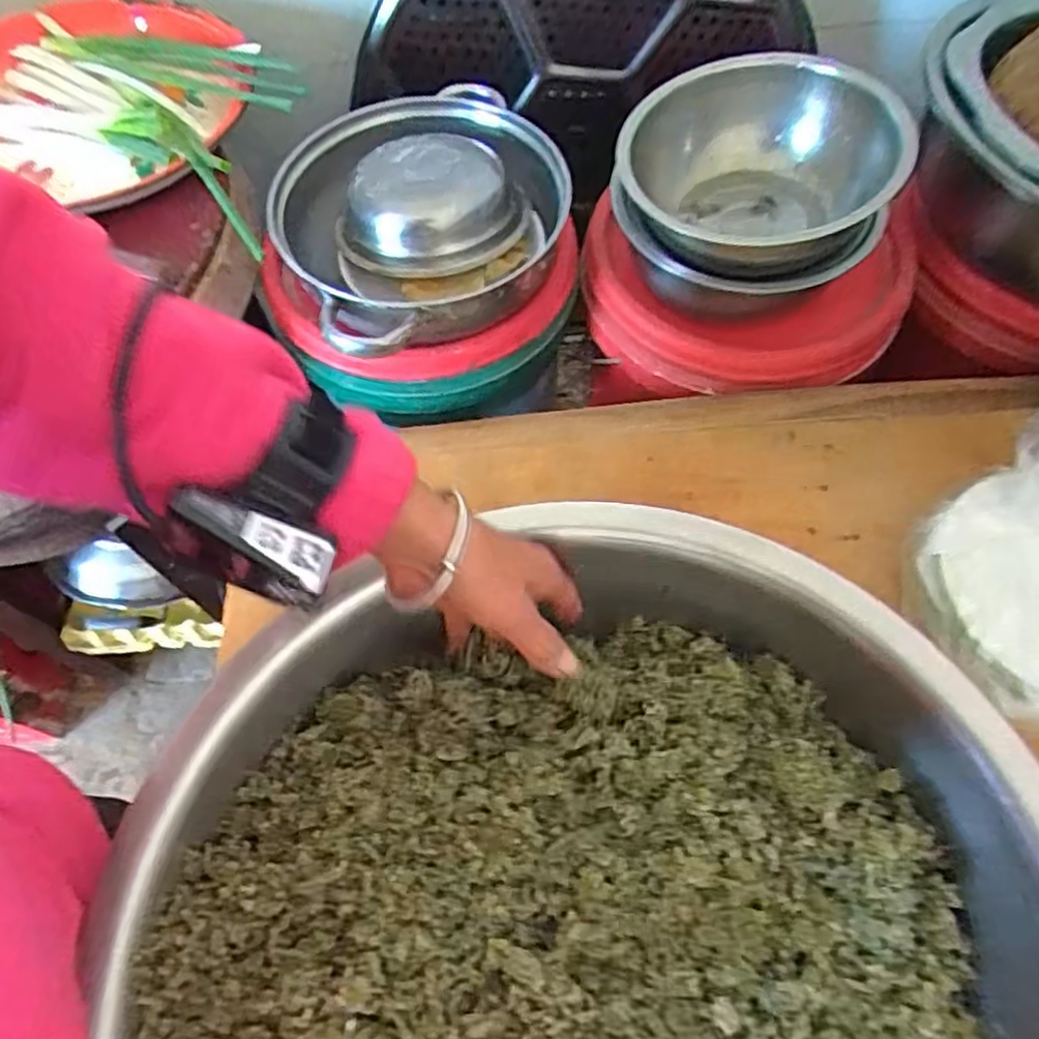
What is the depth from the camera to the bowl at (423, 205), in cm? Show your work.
Edge pixels: (343, 207), (530, 207)
Physical size parallel to the image plane ≈ 16.9 cm
Size in pixels = 530 - 343 = 187 px
Focal length ≈ 720 px
Distance from the camera = focal length × physical size / size in pixels = 720 × 16.9 / 187 = 65.1 cm
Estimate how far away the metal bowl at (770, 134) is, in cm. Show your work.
Edge pixels: (614, 157), (917, 157)
Physical size parallel to the image plane ≈ 25.3 cm
Size in pixels = 917 - 614 = 303 px
Distance from the camera = focal length × physical size / size in pixels = 720 × 25.3 / 303 = 60.1 cm
